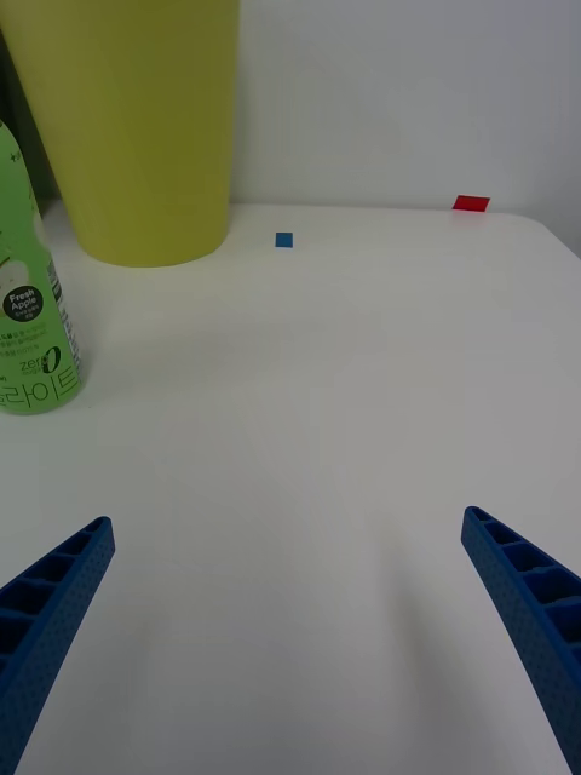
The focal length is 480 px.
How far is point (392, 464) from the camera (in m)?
0.291
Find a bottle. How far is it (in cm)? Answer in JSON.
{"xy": [34, 317], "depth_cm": 26.8}
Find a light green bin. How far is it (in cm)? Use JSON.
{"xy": [134, 121], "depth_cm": 37.0}
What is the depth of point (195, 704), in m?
0.190
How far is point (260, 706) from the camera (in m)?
0.191
